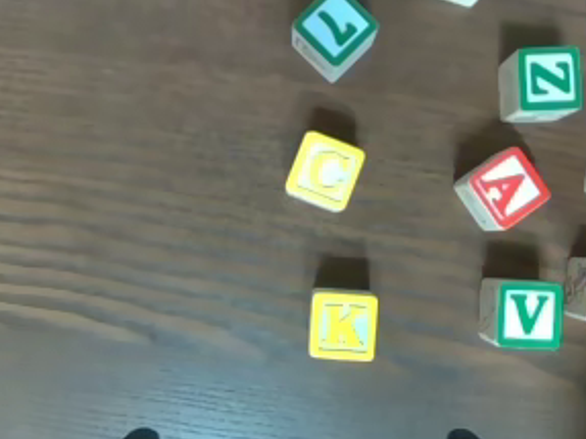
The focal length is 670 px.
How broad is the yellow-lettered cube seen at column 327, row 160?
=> 1.2 inches
